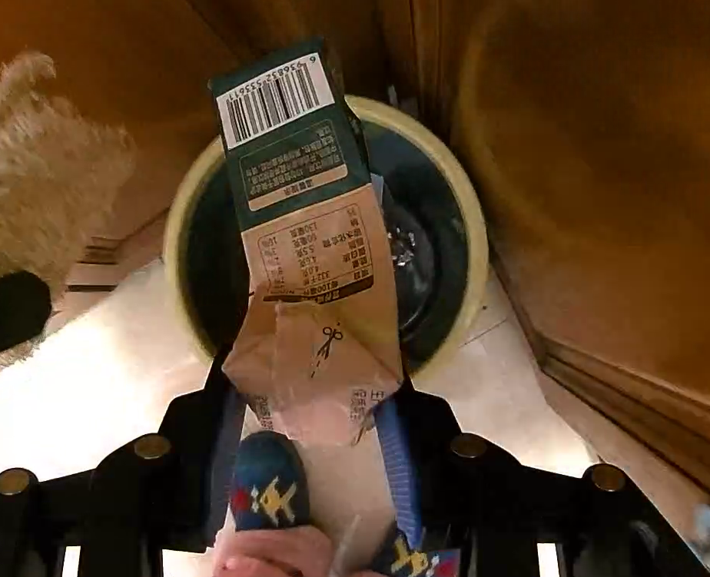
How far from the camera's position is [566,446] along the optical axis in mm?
528

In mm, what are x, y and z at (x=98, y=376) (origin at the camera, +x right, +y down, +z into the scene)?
(-376, 140, 627)

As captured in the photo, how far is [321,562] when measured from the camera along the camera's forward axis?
19.48 inches

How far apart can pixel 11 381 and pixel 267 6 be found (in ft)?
2.43

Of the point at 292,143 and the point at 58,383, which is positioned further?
the point at 58,383

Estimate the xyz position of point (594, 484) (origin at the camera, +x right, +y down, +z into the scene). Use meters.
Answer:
(0.041, 0.034, 0.069)

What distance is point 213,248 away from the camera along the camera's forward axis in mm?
449

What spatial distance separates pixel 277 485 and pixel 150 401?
8.90 inches

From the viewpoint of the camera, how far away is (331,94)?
0.356 ft

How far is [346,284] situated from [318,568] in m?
0.50

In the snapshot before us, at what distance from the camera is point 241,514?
508mm

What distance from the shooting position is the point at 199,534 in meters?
0.06

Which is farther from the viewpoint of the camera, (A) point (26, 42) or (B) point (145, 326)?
(B) point (145, 326)

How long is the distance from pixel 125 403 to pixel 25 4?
57.6 centimetres

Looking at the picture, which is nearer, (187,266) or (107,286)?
(187,266)

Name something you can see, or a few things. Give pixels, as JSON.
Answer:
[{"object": "loofah", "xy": [2, 193]}]

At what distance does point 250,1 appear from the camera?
0.908 feet

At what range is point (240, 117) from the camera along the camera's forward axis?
4.49 inches
